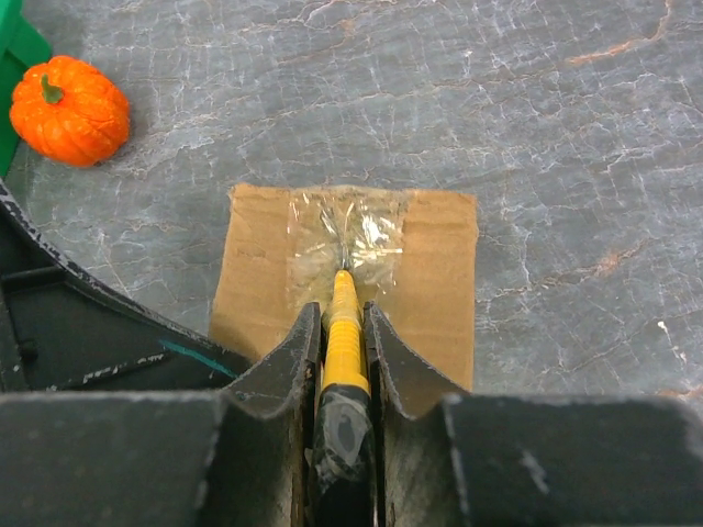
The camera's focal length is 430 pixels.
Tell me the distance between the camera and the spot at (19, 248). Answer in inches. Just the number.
5.6

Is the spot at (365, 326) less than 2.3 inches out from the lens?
No

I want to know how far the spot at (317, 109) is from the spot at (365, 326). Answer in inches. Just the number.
10.6

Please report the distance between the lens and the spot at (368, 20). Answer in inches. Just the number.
14.3

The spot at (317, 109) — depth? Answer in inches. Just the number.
13.8

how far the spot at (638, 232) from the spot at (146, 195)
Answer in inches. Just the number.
15.1

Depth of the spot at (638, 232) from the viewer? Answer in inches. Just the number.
12.6

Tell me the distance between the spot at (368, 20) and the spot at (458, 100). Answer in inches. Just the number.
4.2

